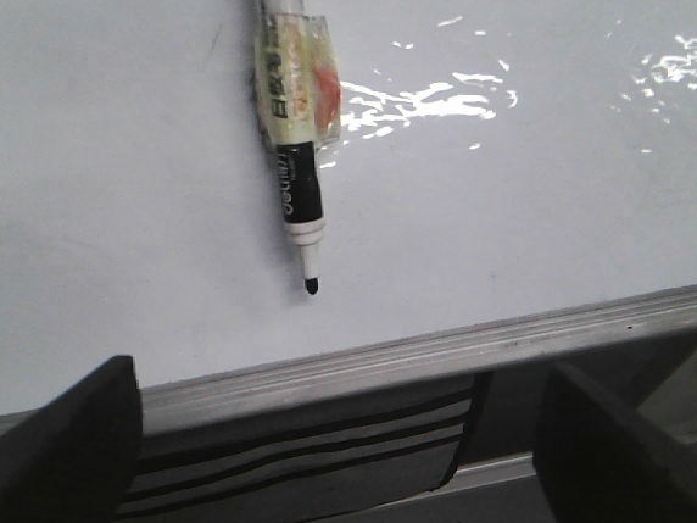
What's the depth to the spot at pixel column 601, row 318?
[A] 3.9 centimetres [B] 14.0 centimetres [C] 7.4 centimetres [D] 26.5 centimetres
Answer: D
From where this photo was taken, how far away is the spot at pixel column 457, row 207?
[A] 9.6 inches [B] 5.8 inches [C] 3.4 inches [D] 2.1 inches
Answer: A
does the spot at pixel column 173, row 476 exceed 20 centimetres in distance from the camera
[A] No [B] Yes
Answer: B
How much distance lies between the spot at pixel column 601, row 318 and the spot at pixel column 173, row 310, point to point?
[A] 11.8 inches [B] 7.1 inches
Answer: B
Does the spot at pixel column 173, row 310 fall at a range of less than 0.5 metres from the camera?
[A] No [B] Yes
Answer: B
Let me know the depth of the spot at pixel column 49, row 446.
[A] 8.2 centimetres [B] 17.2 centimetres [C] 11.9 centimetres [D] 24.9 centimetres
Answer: A
